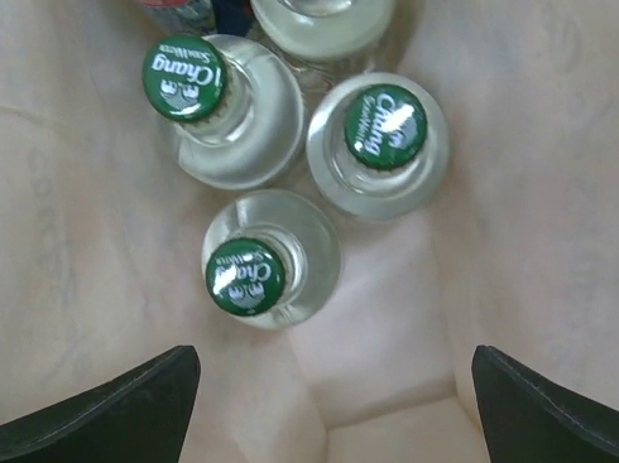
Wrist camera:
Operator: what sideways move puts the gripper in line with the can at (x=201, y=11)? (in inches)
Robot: Around 2.2 inches to the left.
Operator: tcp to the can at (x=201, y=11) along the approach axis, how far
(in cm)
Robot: Approx. 13.6 centimeters.
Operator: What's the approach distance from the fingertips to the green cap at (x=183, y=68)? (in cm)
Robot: 7.1 centimeters in the pointing direction.
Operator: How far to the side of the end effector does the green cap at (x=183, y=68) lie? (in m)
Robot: 0.047 meters to the left.
